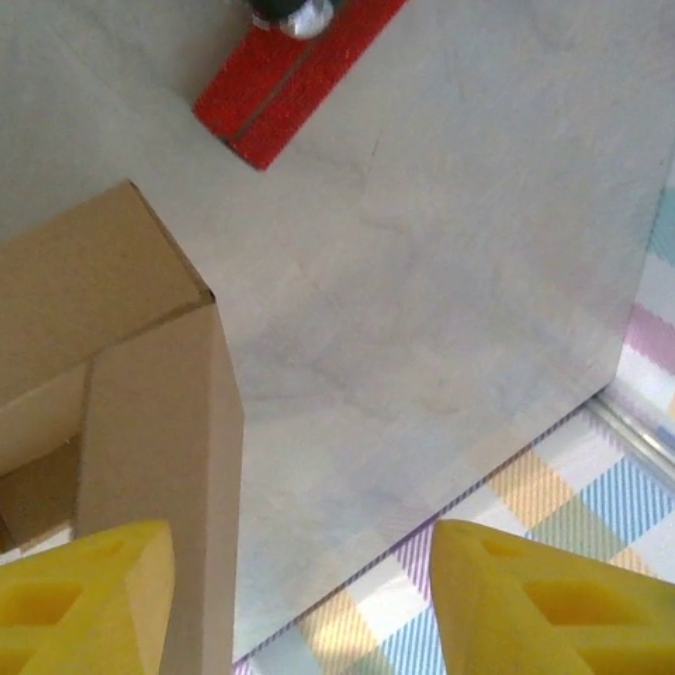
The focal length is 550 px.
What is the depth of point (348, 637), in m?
0.782
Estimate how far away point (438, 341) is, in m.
0.458
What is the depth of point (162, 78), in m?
0.217
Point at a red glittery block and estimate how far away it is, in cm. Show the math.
Pixel: (276, 78)
Opposite edges: (265, 30), (332, 86)
Size in pixels = √((332 - 265)² + (86 - 30)²) = 87 px
Actual size ≈ 3.2 cm
Distance from the camera = focal length · actual size / size in pixels = 550 · 3.2 / 87 = 20.2 cm
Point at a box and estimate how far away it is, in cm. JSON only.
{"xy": [23, 450], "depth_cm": 29.3}
